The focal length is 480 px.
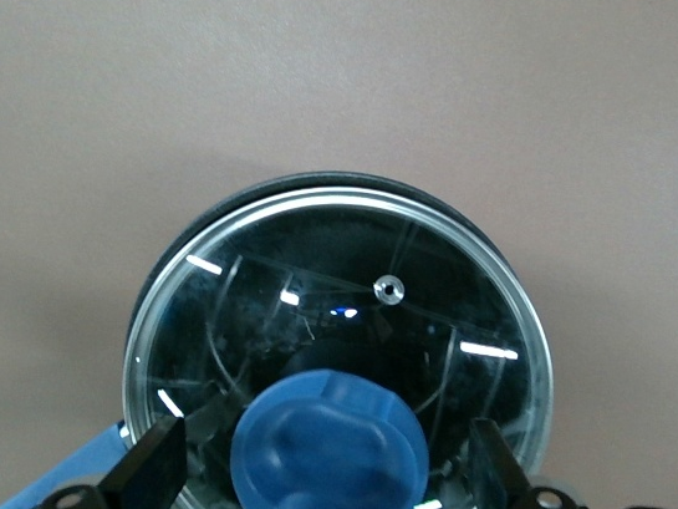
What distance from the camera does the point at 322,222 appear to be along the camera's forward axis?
0.180 meters

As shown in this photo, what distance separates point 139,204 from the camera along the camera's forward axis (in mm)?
270

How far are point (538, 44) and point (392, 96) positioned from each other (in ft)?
0.270

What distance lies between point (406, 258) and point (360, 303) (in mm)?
24

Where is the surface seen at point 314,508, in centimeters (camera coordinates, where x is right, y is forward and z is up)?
(-0.8, 14.8, -7.7)

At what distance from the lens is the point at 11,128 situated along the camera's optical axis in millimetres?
263

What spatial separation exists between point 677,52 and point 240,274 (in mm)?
257

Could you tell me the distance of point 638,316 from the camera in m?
0.279

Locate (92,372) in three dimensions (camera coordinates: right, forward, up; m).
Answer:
(-0.146, 0.291, -0.070)

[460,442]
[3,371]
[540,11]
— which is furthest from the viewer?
[3,371]

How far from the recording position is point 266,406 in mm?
149

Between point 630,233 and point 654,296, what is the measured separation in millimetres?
43

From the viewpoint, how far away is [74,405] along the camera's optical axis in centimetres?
29.6

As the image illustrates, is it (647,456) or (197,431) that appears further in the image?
(647,456)

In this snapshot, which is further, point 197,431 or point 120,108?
point 120,108

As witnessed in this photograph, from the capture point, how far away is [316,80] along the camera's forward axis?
255 mm

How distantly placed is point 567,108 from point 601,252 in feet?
0.276

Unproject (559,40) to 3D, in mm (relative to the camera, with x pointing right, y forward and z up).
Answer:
(118, 249, 114)

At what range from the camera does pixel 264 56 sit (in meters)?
0.253

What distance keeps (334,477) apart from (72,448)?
0.228 metres

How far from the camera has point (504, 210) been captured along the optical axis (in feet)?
0.878

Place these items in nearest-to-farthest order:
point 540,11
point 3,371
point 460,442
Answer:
point 460,442 → point 540,11 → point 3,371

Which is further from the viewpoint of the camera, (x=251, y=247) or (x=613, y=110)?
(x=613, y=110)
